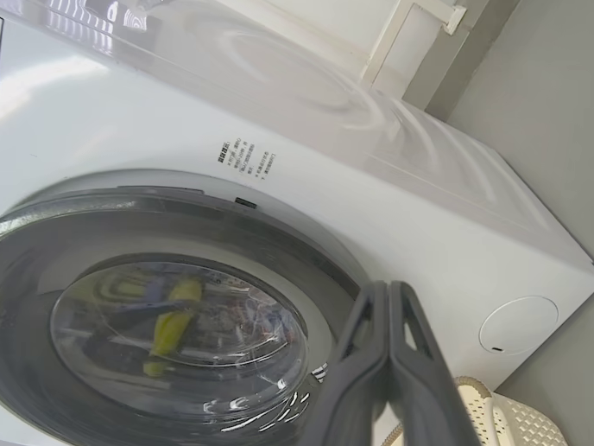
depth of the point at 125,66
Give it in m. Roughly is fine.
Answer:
Roughly 0.35 meters
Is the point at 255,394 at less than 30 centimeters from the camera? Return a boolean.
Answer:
False
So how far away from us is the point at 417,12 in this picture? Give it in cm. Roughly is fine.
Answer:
Roughly 102 centimeters
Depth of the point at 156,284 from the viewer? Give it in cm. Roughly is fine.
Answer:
Roughly 46 centimeters
